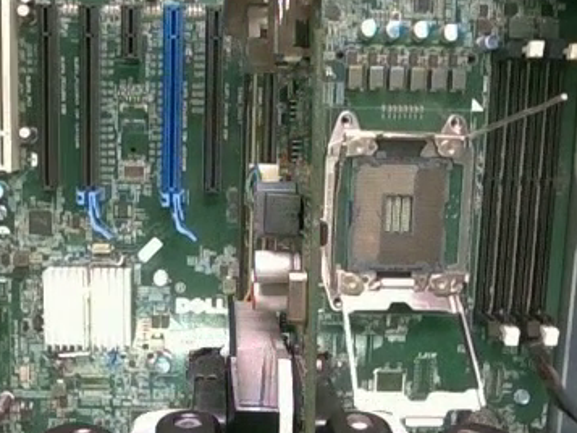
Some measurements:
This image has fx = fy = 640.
Which of the gpu @ column 265, row 398 or the motherboard @ column 112, row 163 is the shorter distance from the camera?
Answer:
the gpu
At what distance from the camera does the spot at pixel column 448, row 285 appear?
Answer:
34.3 centimetres
Give me the range from the camera to the spot at pixel column 144, row 136.
Answer:
31.3 centimetres
How far is the gpu @ column 265, row 398 located from the motherboard @ column 112, row 163?
Answer:
21.7 centimetres
